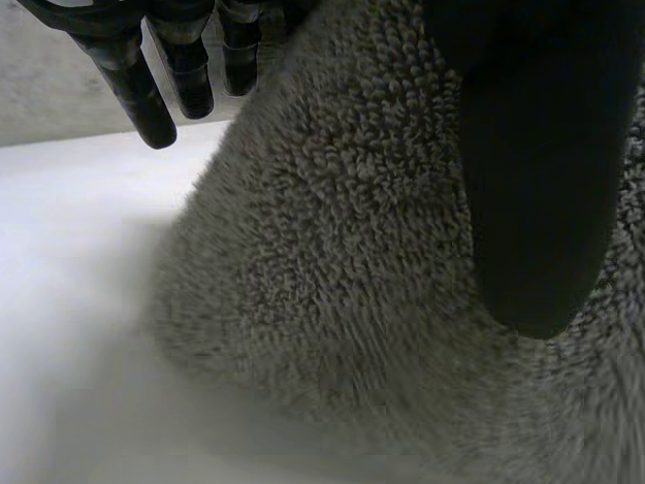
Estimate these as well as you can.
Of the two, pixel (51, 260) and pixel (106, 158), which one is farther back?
pixel (106, 158)
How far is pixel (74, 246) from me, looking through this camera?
322 mm
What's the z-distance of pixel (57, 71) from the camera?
557 mm
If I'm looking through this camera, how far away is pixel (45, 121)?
564 mm
